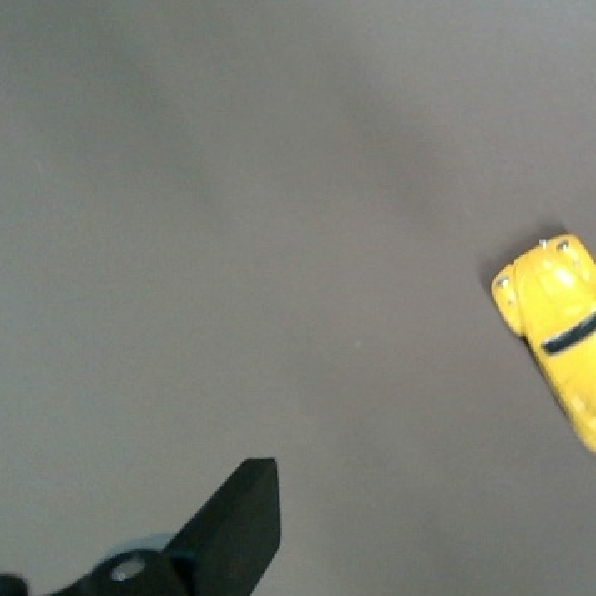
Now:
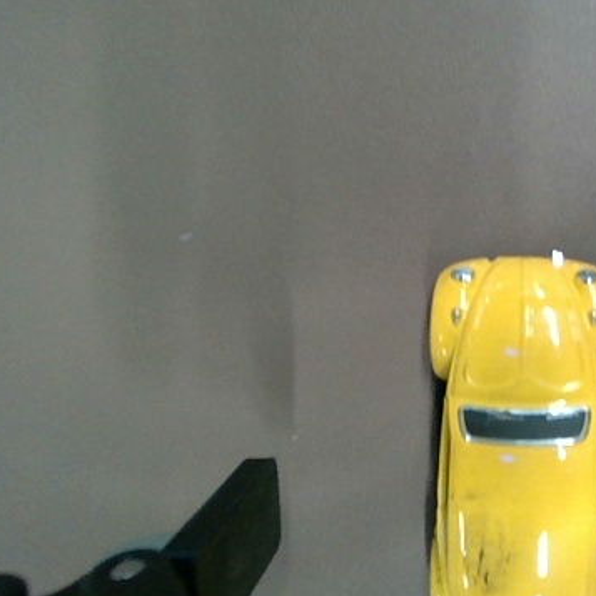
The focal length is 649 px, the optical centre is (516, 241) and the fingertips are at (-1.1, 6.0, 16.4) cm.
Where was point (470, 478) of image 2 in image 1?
[562, 373]
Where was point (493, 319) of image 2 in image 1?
[529, 293]
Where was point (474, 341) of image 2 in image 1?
[527, 309]
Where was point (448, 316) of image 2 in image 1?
[507, 305]
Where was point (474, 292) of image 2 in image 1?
[513, 286]
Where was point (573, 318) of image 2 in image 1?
[567, 269]
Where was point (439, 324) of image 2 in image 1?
[506, 311]
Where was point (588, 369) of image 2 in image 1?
[588, 290]
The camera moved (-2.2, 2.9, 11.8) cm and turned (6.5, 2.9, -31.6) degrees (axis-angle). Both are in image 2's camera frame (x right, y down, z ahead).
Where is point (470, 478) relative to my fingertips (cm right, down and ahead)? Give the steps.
Same point in image 1: (562, 373)
Lens distortion: small, but the shift is too small to rely on once the turn is undone
Estimated depth ~ 13.9 cm
Right of the camera = (x - centre x) * depth / focal length = (470 - 516) * 13.9 / 649 = -1.0 cm
Down from the camera = (y - centre y) * depth / focal length = (478 - 241) * 13.9 / 649 = 5.1 cm
From the fingertips = (right, down, depth) - fingertips = (-1.0, 5.1, 13.9) - (-1.1, 6.0, 16.4) = (0.1, -0.9, -2.5) cm
Would the fingertips close on that exact spot? maybe
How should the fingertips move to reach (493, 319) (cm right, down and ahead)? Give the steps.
Same point in image 1: (529, 293)
Lens distortion: small
Without the rotation = (529, 293) rotated by (-6.5, -2.9, 31.6) degrees = (448, 355)
Shift in x = 448 - 493 = -45 px
Pixels from centre = 448 - 516 = -68 px
Depth = (focal length * move right - pixels from centre * move ahead) / shift = (649 * (-2.2) - (-68) * 11.8) / (-45) = (-1427.8 - (-802.4)) / (-45) = -625.4 / (-45) = 13.9 cm
Right of the camera = (x - centre x) * depth / focal length = (493 - 516) * 13.9 / 649 = -0.5 cm
Down from the camera = (y - centre y) * depth / focal length = (319 - 241) * 13.9 / 649 = 1.7 cm
From the fingertips = (right, down, depth) - fingertips = (-0.5, 1.7, 13.9) - (-1.1, 6.0, 16.4) = (0.6, -4.3, -2.5) cm
Would the fingertips close on that exact spot? no
